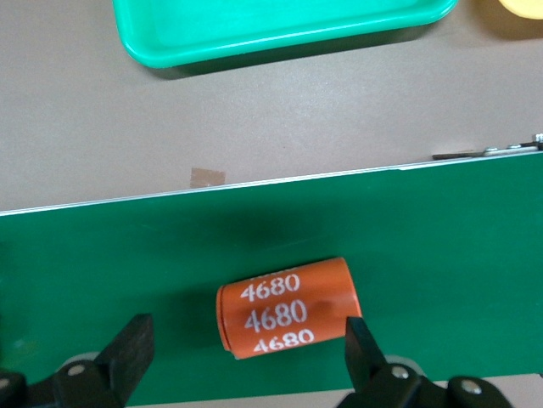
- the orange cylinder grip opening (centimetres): 4.3
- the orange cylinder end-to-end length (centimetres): 8.1
